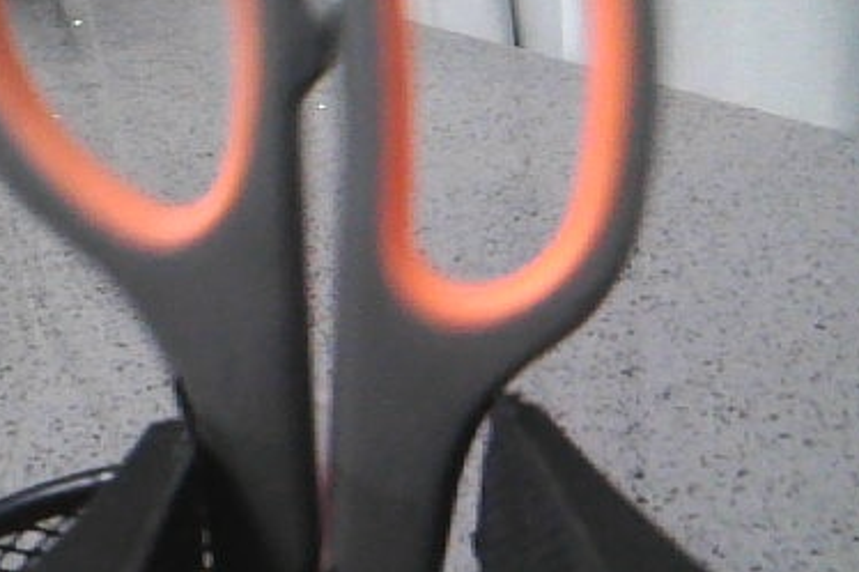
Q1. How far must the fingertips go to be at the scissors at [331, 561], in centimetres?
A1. roughly 1.4 cm

